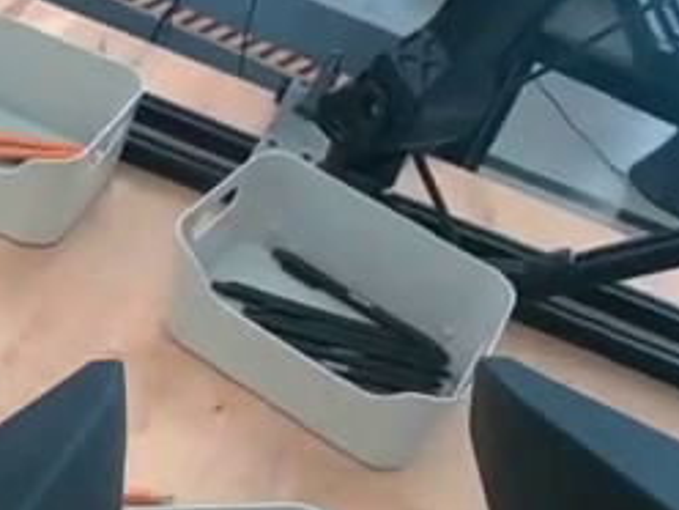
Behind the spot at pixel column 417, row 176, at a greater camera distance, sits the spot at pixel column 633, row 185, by 1920mm.
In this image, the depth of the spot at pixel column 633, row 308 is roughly 729mm.
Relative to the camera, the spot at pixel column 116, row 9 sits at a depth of 2614mm.
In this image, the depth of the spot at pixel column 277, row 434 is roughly 540mm.
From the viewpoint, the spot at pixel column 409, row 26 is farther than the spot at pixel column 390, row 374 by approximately 2555mm.
